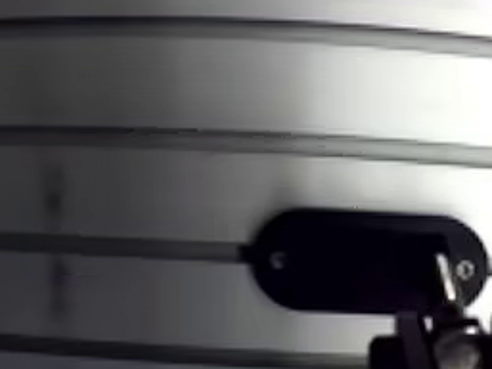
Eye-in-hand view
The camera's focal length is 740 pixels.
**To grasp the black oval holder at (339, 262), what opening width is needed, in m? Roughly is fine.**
about 0.04 m

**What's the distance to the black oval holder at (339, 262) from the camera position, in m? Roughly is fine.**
about 0.32 m

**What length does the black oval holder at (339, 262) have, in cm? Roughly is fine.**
about 11 cm

